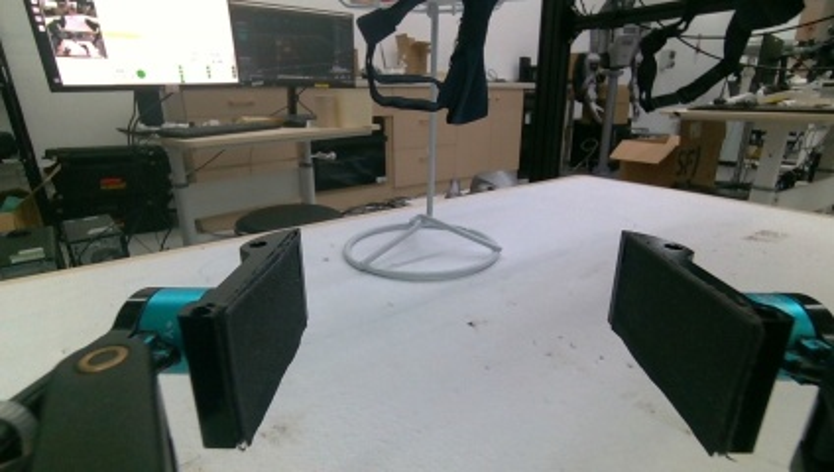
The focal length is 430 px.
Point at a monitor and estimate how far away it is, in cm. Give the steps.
Pixel: (294, 42)
Endpoints: (234, 42), (354, 45)
Size in pixels = √((354 − 234)² + (45 − 42)²) = 120 px
Actual size ≈ 52.1 cm
Depth = focal length × actual size / size in pixels = 430 × 52.1 / 120 = 186.7 cm
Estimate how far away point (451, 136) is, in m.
3.314
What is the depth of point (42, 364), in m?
0.225
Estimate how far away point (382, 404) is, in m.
0.196
